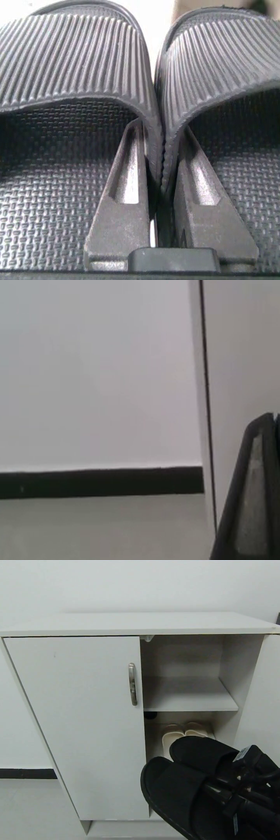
Along the camera's viewing axis, point <22, 394> is 74.7 cm out.
Point <167, 294> lies at roughly 61.3 cm from the camera.
Of point <203, 372> and point <103, 355>, the one with the larger depth is point <103, 355>.
A string stretched from point <27, 417> to point <22, 394> would measure 4.5 cm.
The camera's distance to point <123, 478> comes out to 80.8 cm.
Relative to the camera, point <151, 456> sits at a depth of 78.4 cm.
